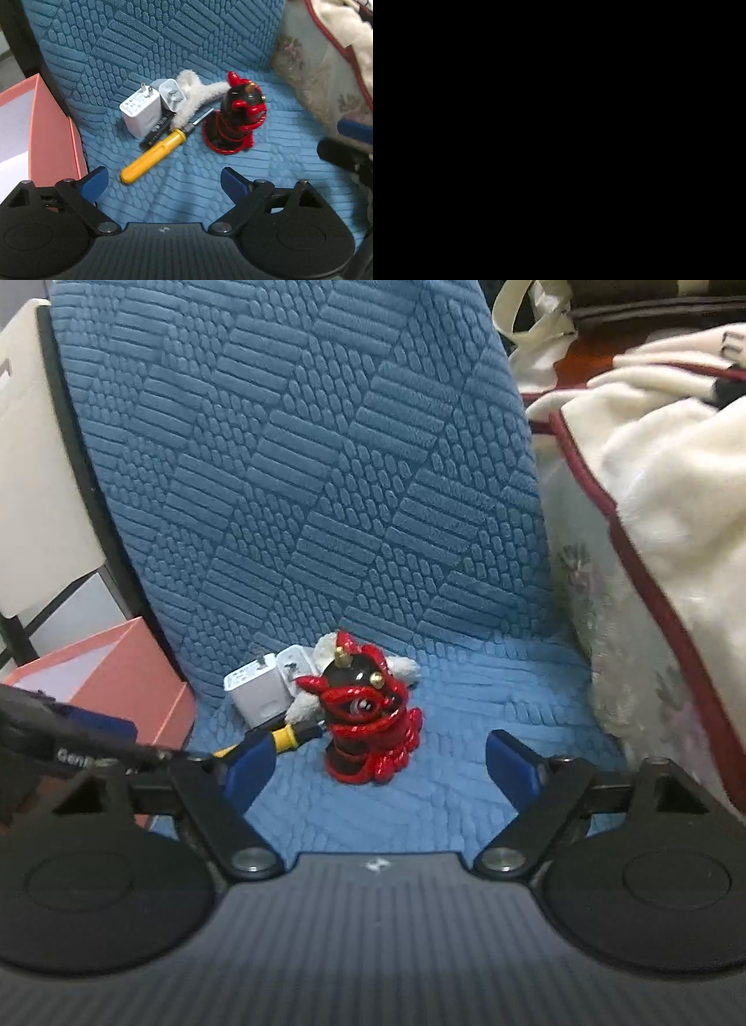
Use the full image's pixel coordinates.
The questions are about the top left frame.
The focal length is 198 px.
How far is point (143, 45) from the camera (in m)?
0.226
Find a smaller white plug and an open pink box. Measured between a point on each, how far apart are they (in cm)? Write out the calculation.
Smaller white plug: at (172, 93), depth ~ 25.0 cm
Open pink box: at (51, 130), depth ~ 17.3 cm
Offset across the image ~ 13.1 cm
Depth offset = 25.0 - 17.3 = 7.7 cm
Straight-line distance = sqrt(offset across the image**2 + depth offset**2) = sqrt(13.1**2 + 7.7**2) = 15.2 cm
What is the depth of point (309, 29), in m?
0.224
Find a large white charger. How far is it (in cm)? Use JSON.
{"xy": [141, 112], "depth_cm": 23.1}
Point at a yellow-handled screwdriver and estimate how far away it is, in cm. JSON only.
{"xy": [154, 152], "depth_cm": 23.4}
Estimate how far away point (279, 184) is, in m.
0.215
